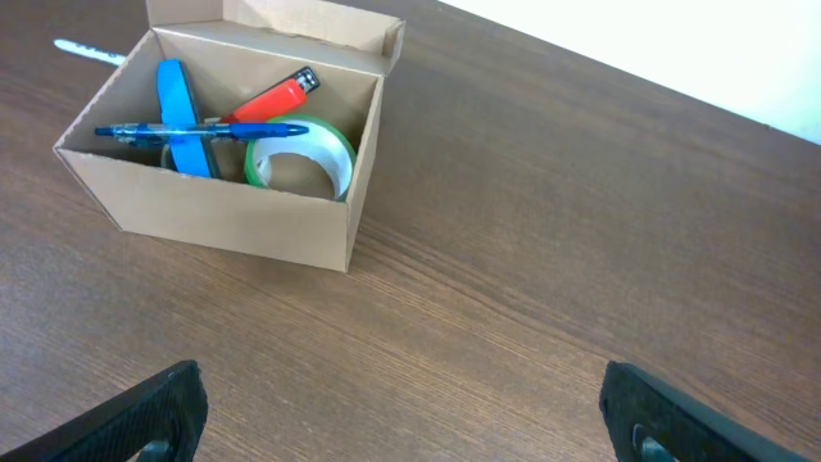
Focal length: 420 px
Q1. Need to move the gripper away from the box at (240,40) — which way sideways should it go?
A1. right

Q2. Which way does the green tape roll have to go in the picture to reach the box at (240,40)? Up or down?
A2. up

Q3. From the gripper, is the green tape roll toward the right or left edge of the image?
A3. left

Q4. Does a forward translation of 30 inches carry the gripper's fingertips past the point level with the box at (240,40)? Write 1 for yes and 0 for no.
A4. 1

